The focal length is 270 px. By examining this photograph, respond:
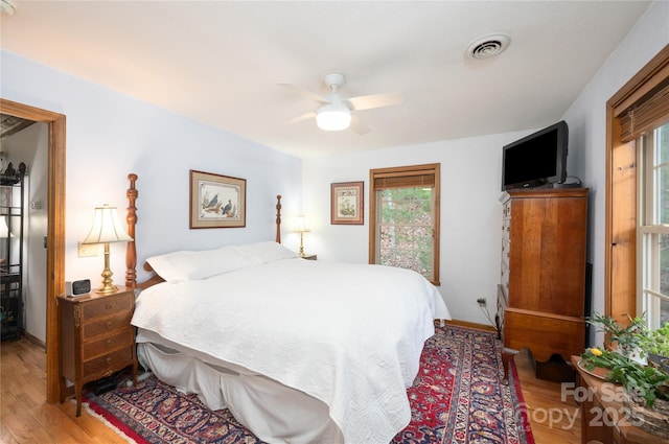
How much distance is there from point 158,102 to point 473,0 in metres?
2.62

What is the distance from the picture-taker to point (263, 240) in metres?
3.97

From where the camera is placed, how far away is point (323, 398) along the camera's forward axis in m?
1.31

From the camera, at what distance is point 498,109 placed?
8.60 ft

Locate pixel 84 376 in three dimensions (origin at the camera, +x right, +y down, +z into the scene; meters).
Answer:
(-1.73, 1.07, 1.89)

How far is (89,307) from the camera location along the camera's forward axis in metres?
1.92

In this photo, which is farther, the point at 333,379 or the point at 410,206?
the point at 410,206

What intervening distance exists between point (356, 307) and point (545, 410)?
1.60 meters

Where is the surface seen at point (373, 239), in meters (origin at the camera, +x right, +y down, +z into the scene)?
(0.60, 0.27, 4.21)

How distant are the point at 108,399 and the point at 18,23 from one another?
2490 mm

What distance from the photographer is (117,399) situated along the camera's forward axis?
2.04 m

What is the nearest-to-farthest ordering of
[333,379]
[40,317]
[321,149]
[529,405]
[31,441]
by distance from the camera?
[333,379] < [31,441] < [529,405] < [40,317] < [321,149]

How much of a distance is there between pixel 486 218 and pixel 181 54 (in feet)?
11.5

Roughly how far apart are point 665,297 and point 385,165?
307 cm

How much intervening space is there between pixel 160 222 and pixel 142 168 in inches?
20.7

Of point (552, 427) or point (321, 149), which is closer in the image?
point (552, 427)

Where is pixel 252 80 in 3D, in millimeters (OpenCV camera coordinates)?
(-629, -1081, 2100)

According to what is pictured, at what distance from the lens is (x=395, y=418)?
4.66 ft

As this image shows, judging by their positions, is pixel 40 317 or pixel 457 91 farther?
pixel 40 317

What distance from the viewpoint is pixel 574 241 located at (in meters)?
2.03

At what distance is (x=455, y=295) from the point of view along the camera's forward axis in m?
3.63

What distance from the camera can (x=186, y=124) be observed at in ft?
9.59

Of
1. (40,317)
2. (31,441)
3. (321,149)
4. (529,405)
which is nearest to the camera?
(31,441)
